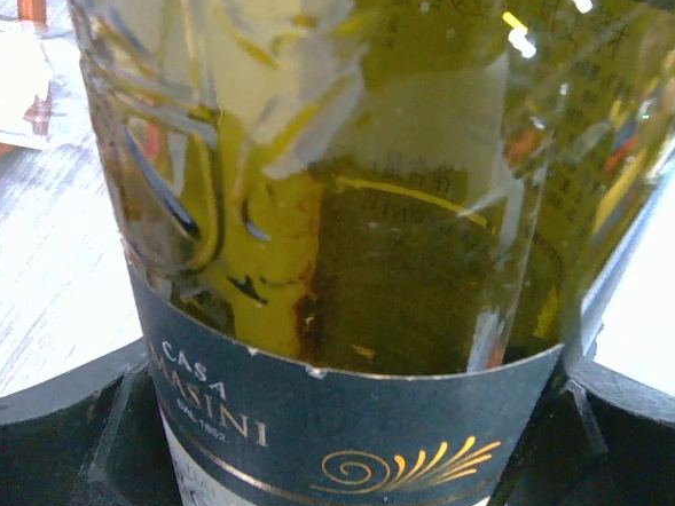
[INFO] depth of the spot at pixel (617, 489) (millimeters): 68
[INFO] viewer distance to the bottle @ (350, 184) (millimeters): 51
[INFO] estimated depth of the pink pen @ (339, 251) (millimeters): no pink pen in view
